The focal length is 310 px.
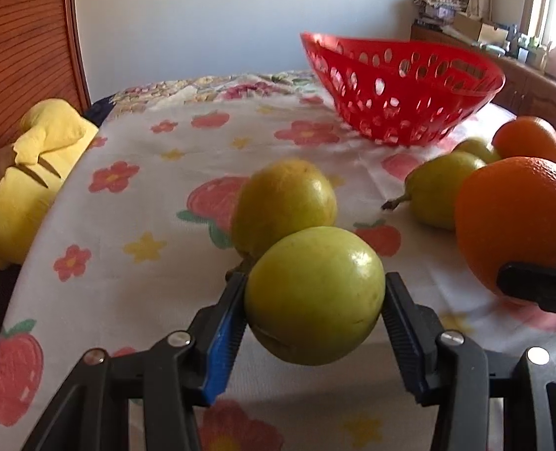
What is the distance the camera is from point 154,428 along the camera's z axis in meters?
0.050

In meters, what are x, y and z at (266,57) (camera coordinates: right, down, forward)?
(-0.107, -1.170, 1.901)

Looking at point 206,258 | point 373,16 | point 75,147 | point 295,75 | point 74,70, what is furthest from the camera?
point 373,16

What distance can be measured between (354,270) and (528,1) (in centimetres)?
224.1

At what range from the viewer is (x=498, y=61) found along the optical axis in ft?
3.736

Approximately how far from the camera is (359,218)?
22.5cm

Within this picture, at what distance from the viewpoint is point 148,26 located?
1575mm

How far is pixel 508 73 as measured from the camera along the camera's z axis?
1099mm

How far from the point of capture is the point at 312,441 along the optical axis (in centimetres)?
11.5

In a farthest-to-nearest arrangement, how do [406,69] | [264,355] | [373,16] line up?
[373,16]
[406,69]
[264,355]

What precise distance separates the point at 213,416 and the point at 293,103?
1.238ft

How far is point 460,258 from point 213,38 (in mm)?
2089

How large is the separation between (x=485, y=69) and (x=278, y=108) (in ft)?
0.913

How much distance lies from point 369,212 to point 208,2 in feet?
6.615

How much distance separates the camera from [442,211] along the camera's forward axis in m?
0.190

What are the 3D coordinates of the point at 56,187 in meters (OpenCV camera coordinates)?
(-0.397, -0.055, 0.429)

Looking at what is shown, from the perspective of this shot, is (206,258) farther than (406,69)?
No

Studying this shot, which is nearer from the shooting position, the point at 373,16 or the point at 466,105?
the point at 466,105

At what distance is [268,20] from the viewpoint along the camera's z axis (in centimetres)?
170.8

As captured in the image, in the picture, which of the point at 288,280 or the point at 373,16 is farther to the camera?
the point at 373,16

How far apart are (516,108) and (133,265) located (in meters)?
1.724

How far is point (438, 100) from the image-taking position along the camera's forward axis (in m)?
0.218

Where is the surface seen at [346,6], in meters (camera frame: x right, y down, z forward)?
(0.434, -1.530, 1.677)
